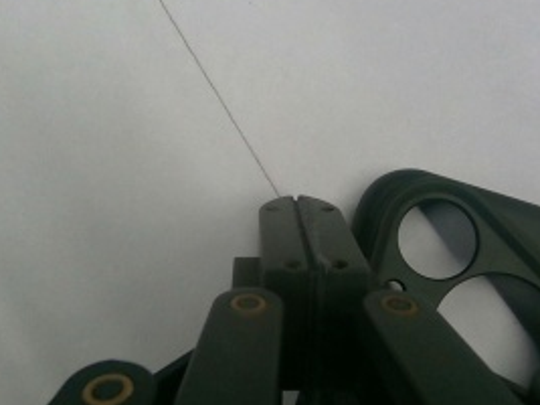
the point at (415, 296) observed depth (mm): 71
the point at (456, 57) observed depth (mm): 121
the point at (417, 241) observed depth (mm): 96
